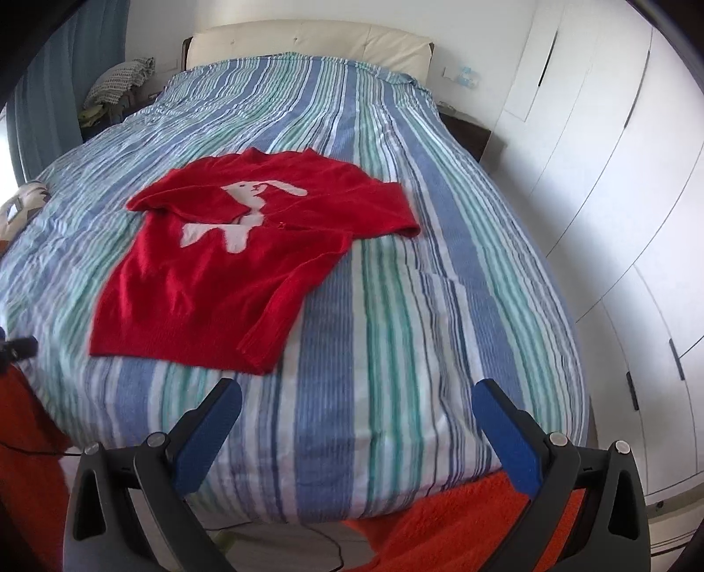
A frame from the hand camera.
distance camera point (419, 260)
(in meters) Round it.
0.37
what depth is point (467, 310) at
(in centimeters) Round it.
32
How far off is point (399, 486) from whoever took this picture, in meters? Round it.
0.21
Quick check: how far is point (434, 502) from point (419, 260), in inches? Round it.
12
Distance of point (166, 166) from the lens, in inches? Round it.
18
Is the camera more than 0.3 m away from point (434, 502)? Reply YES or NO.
NO
